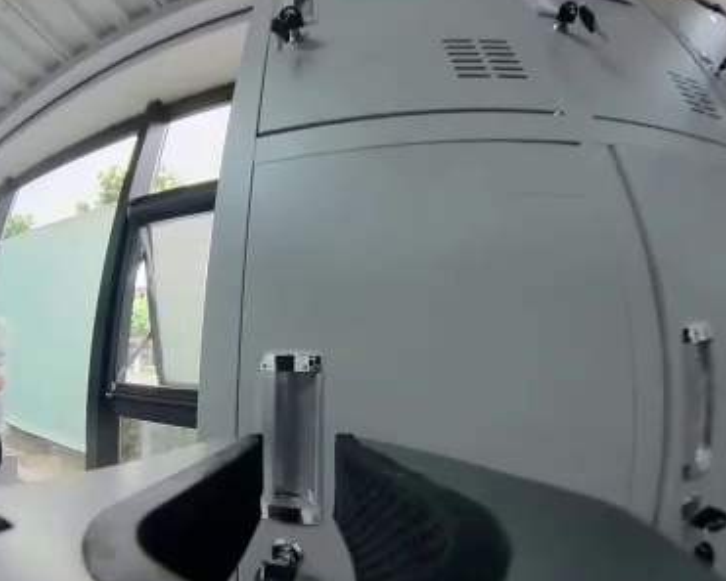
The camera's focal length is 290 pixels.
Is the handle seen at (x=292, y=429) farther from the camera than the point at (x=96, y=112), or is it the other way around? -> The point at (x=96, y=112)
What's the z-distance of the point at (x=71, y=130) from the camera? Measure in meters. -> Around 1.142 meters
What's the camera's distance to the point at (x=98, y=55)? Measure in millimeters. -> Around 882 millimeters
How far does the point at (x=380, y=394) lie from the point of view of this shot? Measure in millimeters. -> Around 165 millimeters
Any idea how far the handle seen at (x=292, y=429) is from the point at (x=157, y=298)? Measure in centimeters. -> Around 123.4 centimeters
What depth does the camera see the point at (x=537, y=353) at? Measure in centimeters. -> Around 16.6 centimeters
